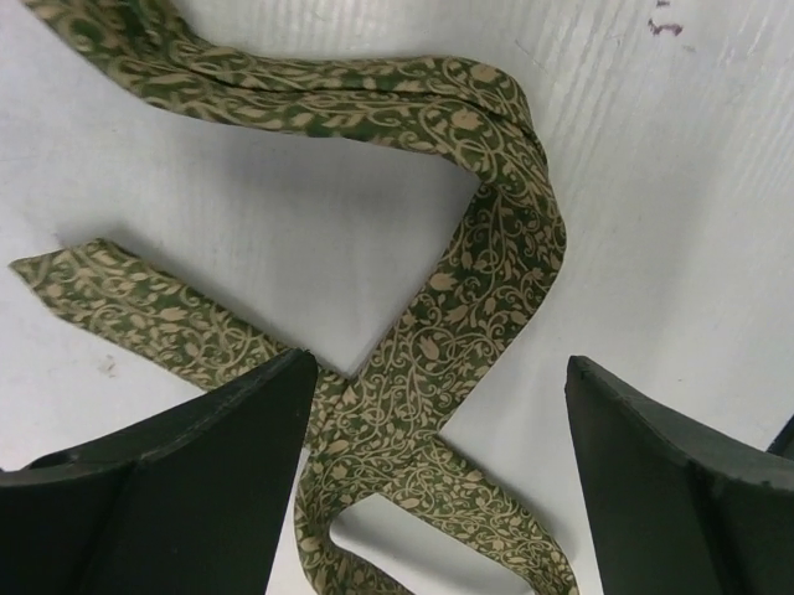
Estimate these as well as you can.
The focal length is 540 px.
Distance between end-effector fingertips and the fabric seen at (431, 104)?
~0.068 metres
